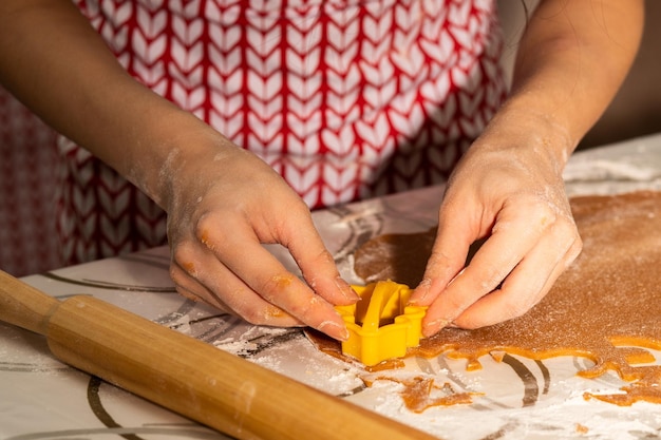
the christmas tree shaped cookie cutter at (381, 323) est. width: 2 in
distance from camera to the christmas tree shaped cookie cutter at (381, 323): 35 in
